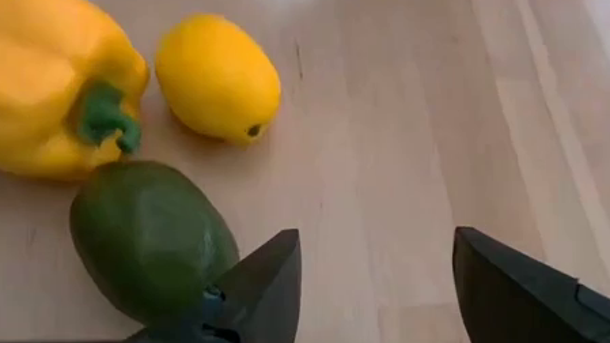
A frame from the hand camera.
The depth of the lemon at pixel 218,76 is 7.7 in.
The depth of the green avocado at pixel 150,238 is 6.1 in.
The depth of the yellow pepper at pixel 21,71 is 6.4 in.
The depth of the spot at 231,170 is 8.7 in.
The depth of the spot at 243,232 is 8.2 in.
